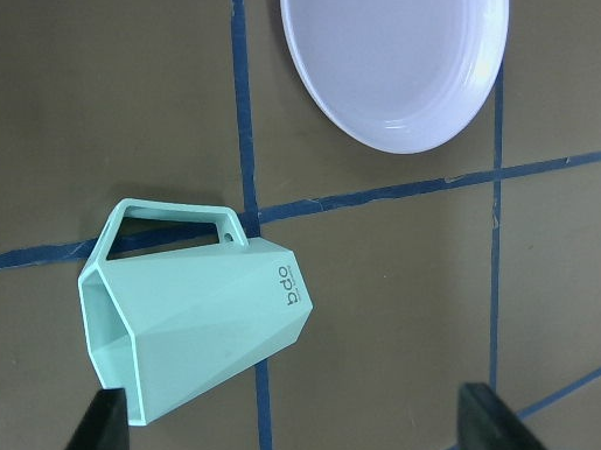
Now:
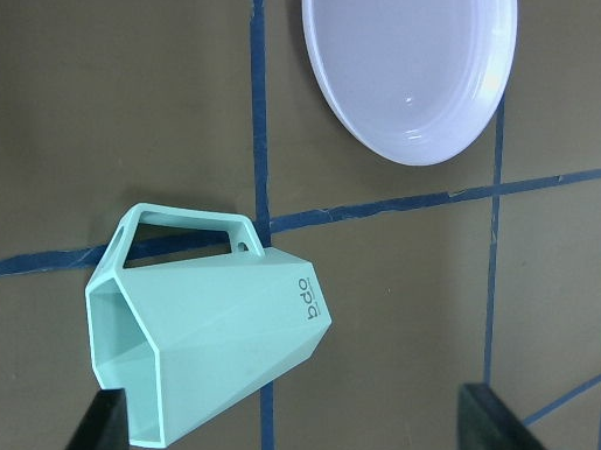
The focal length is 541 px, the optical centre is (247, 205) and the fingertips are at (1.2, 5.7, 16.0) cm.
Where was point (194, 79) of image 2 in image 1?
[176, 79]
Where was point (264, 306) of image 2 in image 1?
[240, 292]
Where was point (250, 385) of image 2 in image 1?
[230, 367]
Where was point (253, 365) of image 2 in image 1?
[232, 348]
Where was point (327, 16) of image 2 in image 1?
[308, 12]
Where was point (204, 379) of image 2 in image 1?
[182, 361]
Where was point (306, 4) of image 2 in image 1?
[283, 1]
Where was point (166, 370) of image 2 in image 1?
[142, 353]
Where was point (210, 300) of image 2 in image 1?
[186, 287]
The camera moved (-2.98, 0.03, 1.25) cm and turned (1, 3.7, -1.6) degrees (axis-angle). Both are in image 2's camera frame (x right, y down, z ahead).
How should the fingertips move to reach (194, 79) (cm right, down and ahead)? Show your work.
Match in image 1: (176, 79)
Lens distortion: small
Corrected for the turn = (176, 79) rotated by (-1, -3.7, 1.6) degrees = (144, 85)
Shift in x = 144 - 194 = -50 px
Pixels from centre = 144 - 247 = -103 px
Depth = (focal length * move right - pixels from centre * move ahead) / shift = (541 * (-2.98) - (-103) * 1.25) / (-50) = (-1612.18 - (-128.75)) / (-50) = -1483.43 / (-50) = 29.7 cm
Right of the camera = (x - centre x) * depth / focal length = (194 - 247) * 29.7 / 541 = -2.9 cm
Down from the camera = (y - centre y) * depth / focal length = (79 - 205) * 29.7 / 541 = -6.9 cm
Offset = (right, down, depth) - fingertips = (-2.9, -6.9, 29.7) - (1.2, 5.7, 16.0) = (-4.1, -12.6, 13.7) cm
Is that point where the fingertips would close? no
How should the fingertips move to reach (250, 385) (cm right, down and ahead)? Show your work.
Match in image 1: (230, 367)
Lens distortion: small
Corrected for the turn = (230, 367) rotated by (-1, -3.7, 1.6) degrees = (190, 377)
Shift in x = 190 - 250 = -60 px
Pixels from centre = 190 - 247 = -57 px
Depth = (focal length * move right - pixels from centre * move ahead) / shift = (541 * (-2.98) - (-57) * 1.25) / (-60) = (-1612.18 - (-71.25)) / (-60) = -1540.93 / (-60) = 25.7 cm
Right of the camera = (x - centre x) * depth / focal length = (250 - 247) * 25.7 / 541 = 0.1 cm
Down from the camera = (y - centre y) * depth / focal length = (385 - 205) * 25.7 / 541 = 8.6 cm
Offset = (right, down, depth) - fingertips = (0.1, 8.6, 25.7) - (1.2, 5.7, 16.0) = (-1.1, 2.9, 9.7) cm
Is that point where the fingertips would close? no
